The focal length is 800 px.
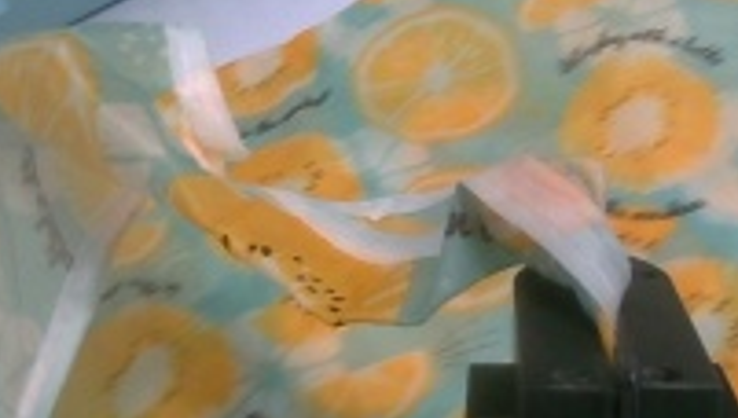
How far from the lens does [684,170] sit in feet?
0.708

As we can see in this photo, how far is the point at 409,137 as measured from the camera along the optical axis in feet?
0.820

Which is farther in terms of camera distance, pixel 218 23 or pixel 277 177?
pixel 218 23

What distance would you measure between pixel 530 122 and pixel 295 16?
0.108 metres

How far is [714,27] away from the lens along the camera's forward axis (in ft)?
0.799

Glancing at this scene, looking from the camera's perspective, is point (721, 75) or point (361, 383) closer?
point (361, 383)

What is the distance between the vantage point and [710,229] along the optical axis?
203mm

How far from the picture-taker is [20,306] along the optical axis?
236 mm

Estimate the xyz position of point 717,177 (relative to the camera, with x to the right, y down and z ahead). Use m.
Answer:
(0.097, -0.009, 0.211)

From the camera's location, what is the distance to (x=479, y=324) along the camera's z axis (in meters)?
0.202

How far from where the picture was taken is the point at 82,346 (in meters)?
0.226

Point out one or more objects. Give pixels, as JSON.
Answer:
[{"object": "bag", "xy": [570, 229]}]

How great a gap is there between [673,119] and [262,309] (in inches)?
5.08

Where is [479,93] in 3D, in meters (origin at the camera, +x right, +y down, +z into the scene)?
(0.035, -0.036, 0.253)

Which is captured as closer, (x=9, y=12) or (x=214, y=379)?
(x=214, y=379)

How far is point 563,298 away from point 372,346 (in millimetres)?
111

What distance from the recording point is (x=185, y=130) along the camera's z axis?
246 millimetres
